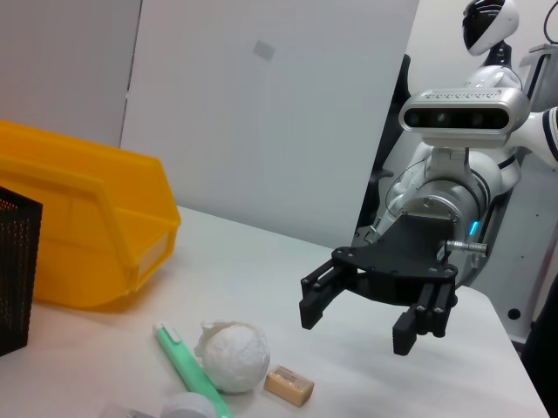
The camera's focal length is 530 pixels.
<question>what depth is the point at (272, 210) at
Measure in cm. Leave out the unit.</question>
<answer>84.8</answer>
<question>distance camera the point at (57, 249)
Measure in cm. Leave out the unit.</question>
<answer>43.9</answer>
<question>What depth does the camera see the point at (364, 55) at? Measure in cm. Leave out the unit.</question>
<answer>77.8</answer>
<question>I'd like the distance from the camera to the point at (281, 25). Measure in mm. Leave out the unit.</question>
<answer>785</answer>
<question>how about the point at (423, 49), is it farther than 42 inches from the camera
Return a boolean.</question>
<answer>True</answer>
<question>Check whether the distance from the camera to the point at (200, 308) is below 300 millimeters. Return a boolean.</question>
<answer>False</answer>
